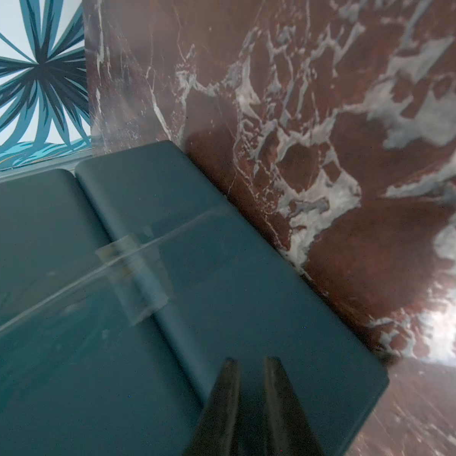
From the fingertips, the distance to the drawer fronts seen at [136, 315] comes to 2.2 in.
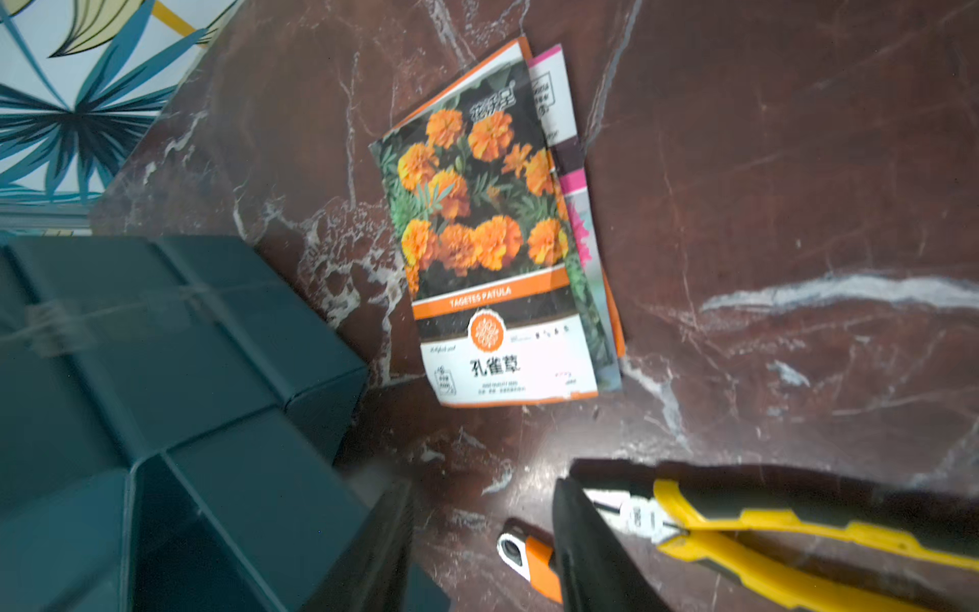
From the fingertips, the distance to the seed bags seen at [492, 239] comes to 5.4 in.
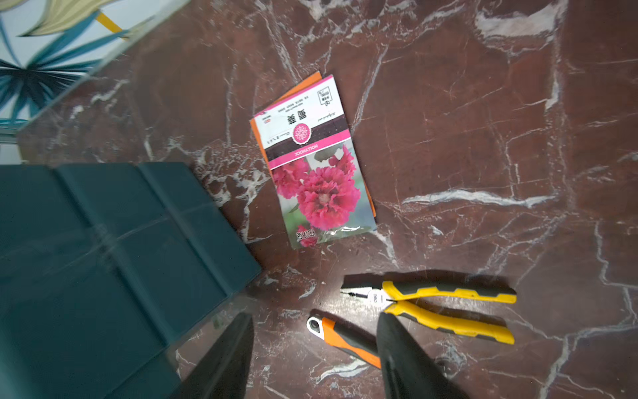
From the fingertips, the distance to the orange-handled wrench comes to 9.1 in.
